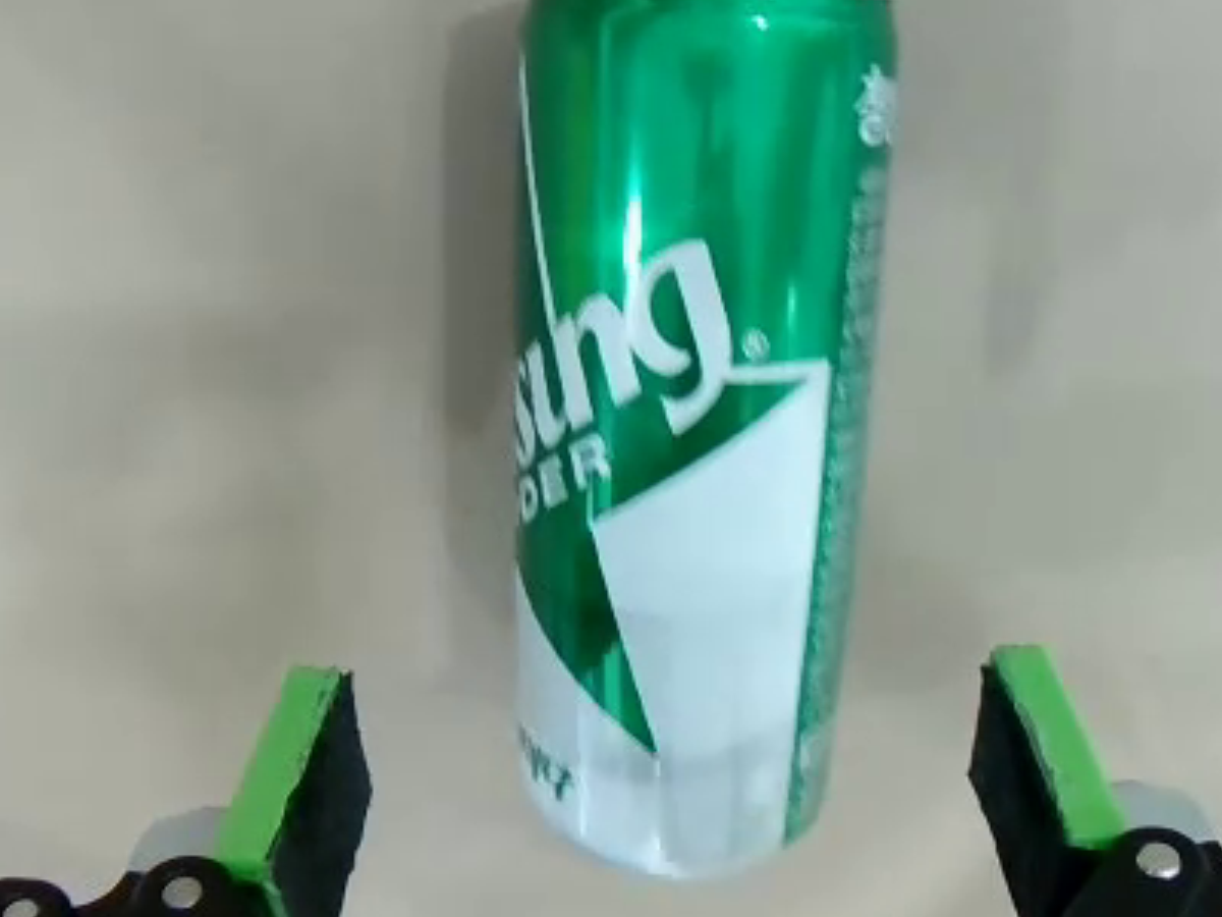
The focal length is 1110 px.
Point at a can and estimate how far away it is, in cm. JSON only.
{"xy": [688, 456], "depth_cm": 13.6}
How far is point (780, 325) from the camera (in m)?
0.13
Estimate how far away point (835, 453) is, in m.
0.14
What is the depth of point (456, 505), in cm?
18.9
